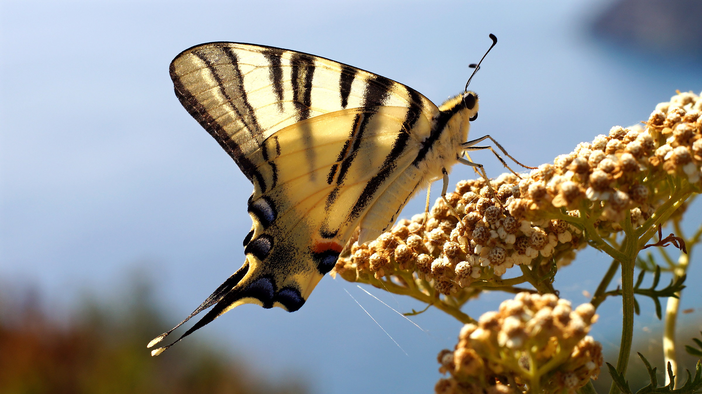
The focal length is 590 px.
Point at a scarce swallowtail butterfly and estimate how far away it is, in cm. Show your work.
Location: (314, 157)
Endpoints: (148, 345), (496, 40)
Size in pixels = sqrt((496 - 148)**2 + (345 - 40)**2) = 463 px
Physical size ~ 6.7 cm
Distance from the camera = focal length * physical size / size in pixels = 590 * 6.7 / 463 = 8.5 cm
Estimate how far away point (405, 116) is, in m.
0.088
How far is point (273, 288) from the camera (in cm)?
8.5
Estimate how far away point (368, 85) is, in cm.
8.5
